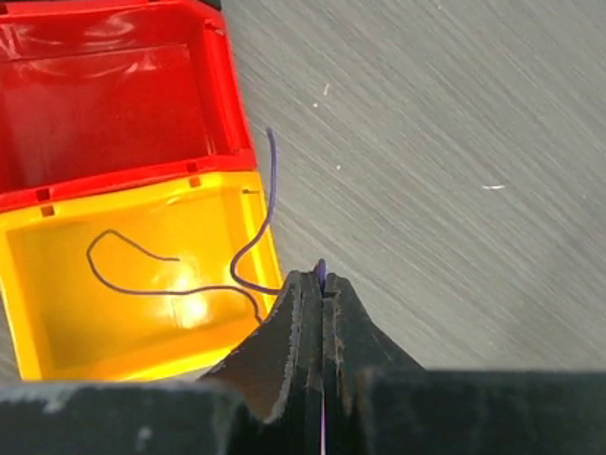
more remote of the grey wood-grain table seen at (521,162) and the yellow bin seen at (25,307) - The grey wood-grain table.
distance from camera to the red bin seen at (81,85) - 16.8 inches.
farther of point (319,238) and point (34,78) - Point (319,238).
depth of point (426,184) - 20.3 inches.
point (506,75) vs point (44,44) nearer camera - Point (44,44).
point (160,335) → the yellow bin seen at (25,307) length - 4.4 inches.
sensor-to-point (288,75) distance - 18.9 inches.
